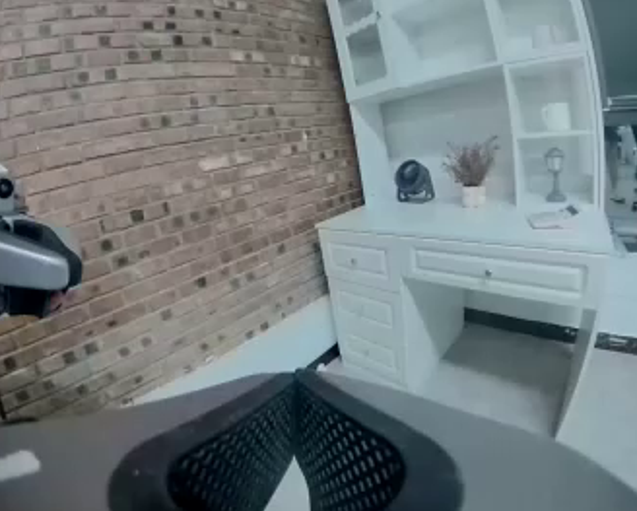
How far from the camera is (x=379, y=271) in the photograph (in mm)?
1082

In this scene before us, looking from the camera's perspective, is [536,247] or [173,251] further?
[173,251]

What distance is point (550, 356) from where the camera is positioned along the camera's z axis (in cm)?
120.0

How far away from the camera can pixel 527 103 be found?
1025mm

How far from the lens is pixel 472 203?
3.468ft

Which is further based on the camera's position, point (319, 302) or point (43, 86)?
point (319, 302)

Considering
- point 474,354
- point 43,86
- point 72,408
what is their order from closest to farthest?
point 43,86 < point 72,408 < point 474,354

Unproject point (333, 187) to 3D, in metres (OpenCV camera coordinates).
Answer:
(0.077, -0.348, 1.476)

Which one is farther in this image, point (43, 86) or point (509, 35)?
point (509, 35)

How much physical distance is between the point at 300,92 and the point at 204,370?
1.280 metres

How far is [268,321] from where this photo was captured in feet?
4.216

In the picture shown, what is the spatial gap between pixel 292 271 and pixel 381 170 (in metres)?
0.717

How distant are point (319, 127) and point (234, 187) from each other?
0.569 m

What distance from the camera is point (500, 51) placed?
31.23 inches

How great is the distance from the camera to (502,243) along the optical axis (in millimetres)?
730

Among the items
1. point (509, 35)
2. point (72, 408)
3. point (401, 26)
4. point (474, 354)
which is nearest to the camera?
point (72, 408)

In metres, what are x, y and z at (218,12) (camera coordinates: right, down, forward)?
(-0.388, -0.961, 0.909)

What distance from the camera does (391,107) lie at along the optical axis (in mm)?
1442

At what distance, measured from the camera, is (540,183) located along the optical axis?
1.050 metres

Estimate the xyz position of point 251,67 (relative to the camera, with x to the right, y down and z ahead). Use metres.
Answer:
(-0.271, -0.779, 1.058)

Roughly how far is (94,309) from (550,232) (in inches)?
53.89

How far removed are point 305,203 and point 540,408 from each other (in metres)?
1.347

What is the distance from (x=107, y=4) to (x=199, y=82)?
42.8 centimetres
